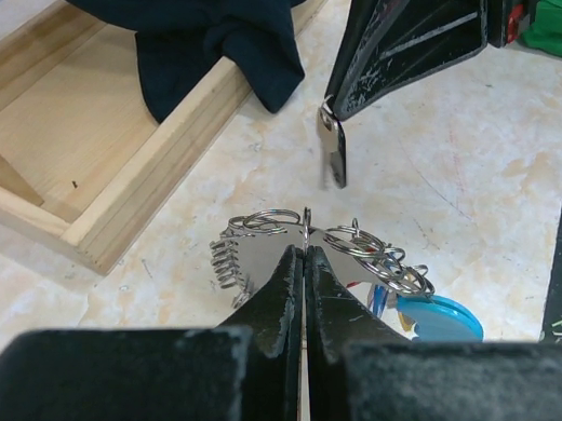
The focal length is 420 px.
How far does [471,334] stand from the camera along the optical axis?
17.0 centimetres

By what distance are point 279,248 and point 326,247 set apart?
1.9 centimetres

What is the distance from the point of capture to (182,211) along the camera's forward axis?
1.191 ft

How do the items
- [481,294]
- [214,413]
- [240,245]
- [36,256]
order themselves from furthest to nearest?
1. [36,256]
2. [481,294]
3. [240,245]
4. [214,413]

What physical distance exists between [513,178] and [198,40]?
0.320 metres

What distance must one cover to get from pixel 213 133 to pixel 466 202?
9.14 inches

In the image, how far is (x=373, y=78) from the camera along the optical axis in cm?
20.0

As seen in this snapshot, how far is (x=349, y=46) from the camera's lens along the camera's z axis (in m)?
0.193

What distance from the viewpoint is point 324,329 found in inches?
3.18

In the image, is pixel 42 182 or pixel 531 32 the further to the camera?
pixel 531 32

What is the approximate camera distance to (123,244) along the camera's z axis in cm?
33.9

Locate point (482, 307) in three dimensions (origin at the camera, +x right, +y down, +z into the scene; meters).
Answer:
(0.145, 0.070, 0.297)

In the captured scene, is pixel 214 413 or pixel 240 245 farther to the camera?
pixel 240 245

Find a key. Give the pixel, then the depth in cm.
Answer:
[333,155], 22.5 cm

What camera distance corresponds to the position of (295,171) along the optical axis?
0.376 m

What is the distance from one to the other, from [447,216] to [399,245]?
0.050 meters

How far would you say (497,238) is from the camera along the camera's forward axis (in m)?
0.325

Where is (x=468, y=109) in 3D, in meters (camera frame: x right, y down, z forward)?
(0.183, -0.099, 0.400)
